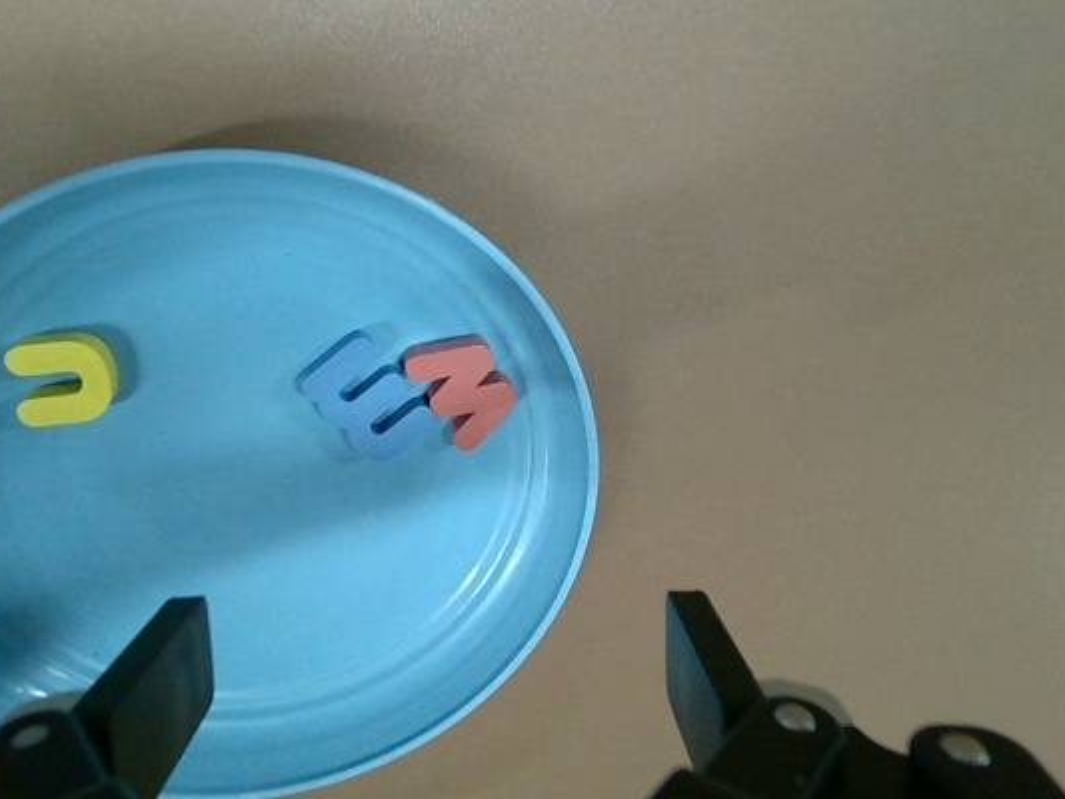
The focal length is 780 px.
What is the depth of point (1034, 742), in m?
0.358
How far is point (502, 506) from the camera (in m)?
0.246
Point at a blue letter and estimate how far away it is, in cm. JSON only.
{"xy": [358, 398], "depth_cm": 22.2}
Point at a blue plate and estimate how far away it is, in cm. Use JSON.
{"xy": [450, 602], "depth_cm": 25.3}
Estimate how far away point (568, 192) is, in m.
0.228
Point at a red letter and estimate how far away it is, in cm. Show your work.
Pixel: (462, 394)
Endpoints: (436, 344), (495, 427)
Size in the image = √((495 − 436)² + (427 − 344)²) = 102 px
Actual size ≈ 3.1 cm
Distance from the camera = focal length × actual size ÷ size in the image = 780 × 3.1 ÷ 102 = 23.7 cm
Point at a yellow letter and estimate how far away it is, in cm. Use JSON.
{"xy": [98, 376], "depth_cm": 20.2}
